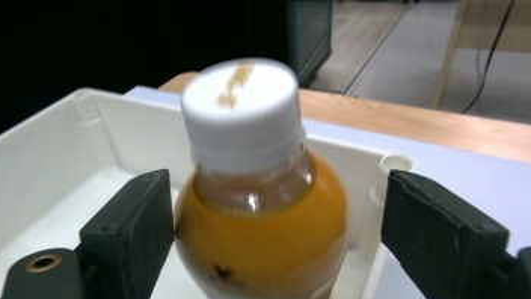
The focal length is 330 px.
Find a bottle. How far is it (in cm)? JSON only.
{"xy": [261, 218], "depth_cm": 7.9}
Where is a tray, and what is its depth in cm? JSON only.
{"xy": [29, 186], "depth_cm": 27.8}
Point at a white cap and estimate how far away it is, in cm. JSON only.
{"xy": [240, 100], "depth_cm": 6.9}
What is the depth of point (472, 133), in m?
0.346
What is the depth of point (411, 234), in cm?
8.6
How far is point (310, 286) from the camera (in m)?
0.085
